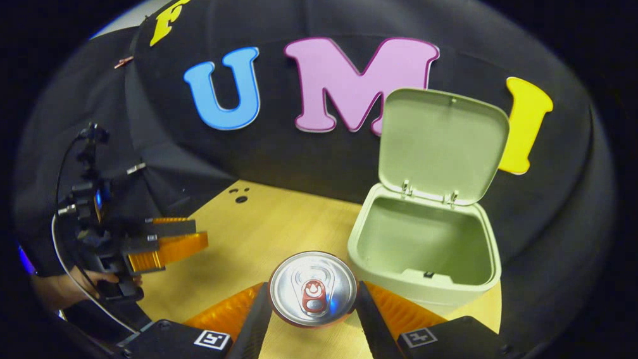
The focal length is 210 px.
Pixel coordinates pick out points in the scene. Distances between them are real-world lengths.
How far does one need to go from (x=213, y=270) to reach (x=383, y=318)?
0.51 meters

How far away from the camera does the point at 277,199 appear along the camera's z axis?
768mm

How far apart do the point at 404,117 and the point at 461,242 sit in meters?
0.25

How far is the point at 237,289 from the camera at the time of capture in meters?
0.39

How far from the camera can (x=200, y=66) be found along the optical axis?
0.48 m

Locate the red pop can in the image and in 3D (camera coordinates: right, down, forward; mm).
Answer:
(313,289), at (-3, 80, 115)

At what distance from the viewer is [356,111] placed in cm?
46.1

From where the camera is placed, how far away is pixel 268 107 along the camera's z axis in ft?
1.78

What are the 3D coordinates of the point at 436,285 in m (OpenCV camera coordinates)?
(0.119, 0.114, 0.151)

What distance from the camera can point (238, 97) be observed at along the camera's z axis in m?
0.54

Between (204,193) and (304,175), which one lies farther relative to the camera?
(204,193)

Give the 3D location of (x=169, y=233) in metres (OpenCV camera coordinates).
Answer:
(-0.217, 0.082, 0.229)

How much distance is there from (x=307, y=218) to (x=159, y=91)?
33.21 inches

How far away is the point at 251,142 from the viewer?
666 millimetres

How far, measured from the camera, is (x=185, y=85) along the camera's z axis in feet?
1.77

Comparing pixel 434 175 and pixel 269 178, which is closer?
pixel 434 175

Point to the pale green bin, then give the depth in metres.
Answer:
[422, 277], 0.162 metres

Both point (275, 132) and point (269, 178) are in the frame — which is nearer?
point (275, 132)

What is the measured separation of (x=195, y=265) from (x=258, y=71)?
0.64 metres
